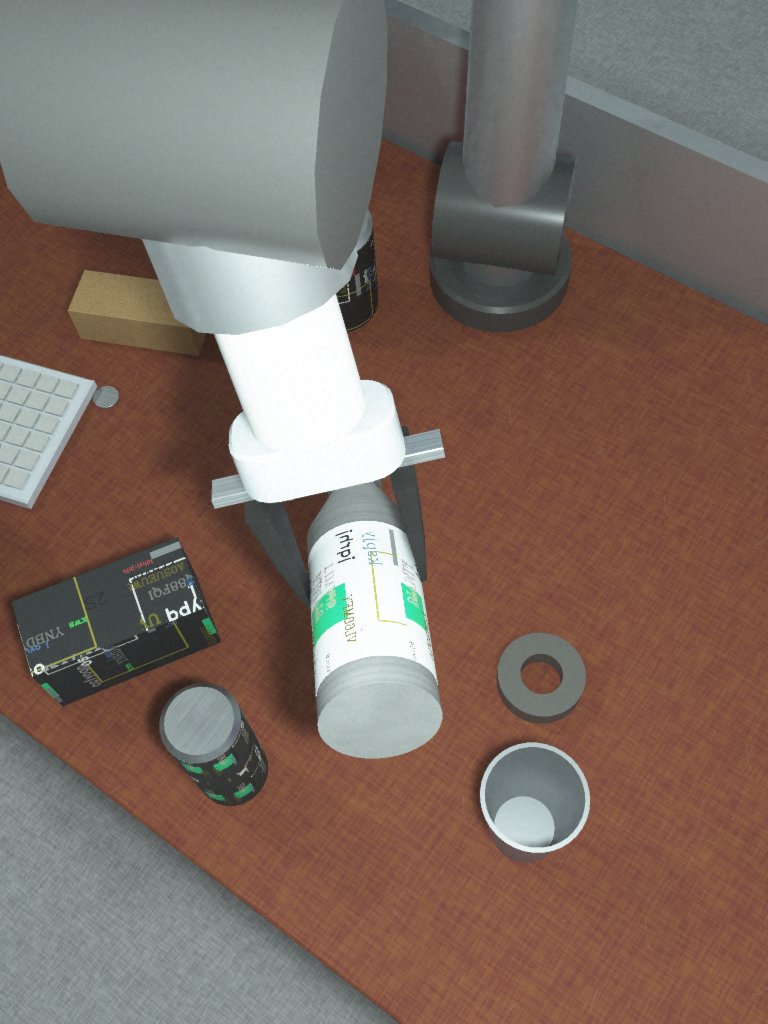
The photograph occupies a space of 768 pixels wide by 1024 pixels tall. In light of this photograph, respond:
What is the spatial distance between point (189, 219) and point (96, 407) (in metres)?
0.647

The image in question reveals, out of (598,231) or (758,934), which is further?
(598,231)

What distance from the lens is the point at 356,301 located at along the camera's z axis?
95.9 centimetres

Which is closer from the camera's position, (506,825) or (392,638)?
(392,638)

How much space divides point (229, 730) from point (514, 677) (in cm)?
23.5

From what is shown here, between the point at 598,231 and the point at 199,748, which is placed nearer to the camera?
the point at 199,748

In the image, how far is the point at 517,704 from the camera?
2.661ft

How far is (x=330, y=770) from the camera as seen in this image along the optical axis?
0.814 m

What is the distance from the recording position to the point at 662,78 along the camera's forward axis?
7.793 feet

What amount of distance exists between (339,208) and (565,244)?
25.98 inches

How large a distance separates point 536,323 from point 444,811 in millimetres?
444

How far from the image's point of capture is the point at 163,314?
962 mm

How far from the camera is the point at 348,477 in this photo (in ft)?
1.542

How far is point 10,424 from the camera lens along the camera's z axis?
3.121ft

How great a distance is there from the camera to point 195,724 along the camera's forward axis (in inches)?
27.42

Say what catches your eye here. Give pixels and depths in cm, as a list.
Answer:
- bottle [369,628]: 48.7 cm

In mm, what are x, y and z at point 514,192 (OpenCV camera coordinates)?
(105, -257, 876)

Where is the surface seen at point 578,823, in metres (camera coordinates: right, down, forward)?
(0.124, 0.198, 0.694)
